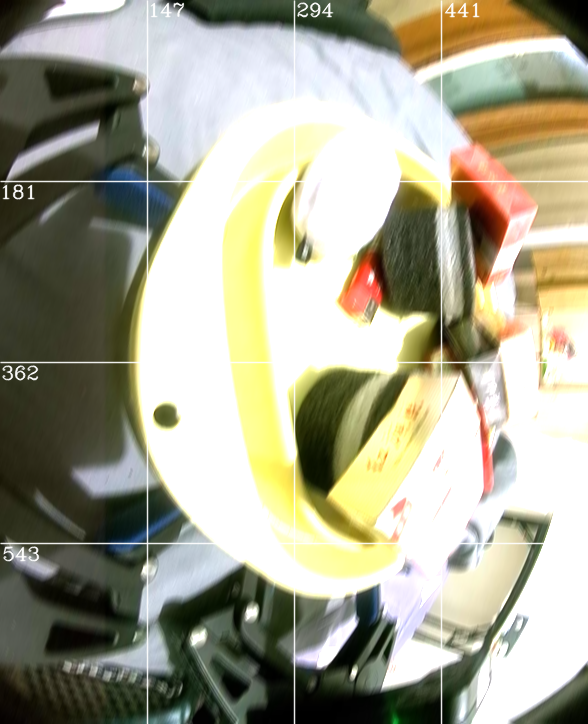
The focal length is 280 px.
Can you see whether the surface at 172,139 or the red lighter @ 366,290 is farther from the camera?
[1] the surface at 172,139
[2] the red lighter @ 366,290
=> 2
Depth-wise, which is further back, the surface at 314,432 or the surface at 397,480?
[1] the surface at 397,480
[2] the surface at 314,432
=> 2
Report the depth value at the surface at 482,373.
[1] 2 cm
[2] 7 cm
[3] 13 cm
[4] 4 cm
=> 3
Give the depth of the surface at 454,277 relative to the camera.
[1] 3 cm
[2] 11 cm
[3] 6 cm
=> 2
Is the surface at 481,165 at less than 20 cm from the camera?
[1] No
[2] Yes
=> 2
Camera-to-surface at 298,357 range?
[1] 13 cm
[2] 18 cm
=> 1
